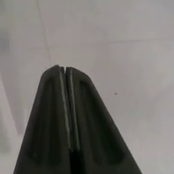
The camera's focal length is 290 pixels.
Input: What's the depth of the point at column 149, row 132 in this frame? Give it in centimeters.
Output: 89cm
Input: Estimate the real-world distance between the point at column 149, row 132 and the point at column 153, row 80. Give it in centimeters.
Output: 21cm
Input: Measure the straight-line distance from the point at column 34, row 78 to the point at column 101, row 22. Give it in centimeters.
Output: 41cm
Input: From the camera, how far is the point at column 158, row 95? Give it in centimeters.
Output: 99cm
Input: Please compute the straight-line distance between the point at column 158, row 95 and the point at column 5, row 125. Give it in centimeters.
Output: 50cm
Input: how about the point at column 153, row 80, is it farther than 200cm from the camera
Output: no
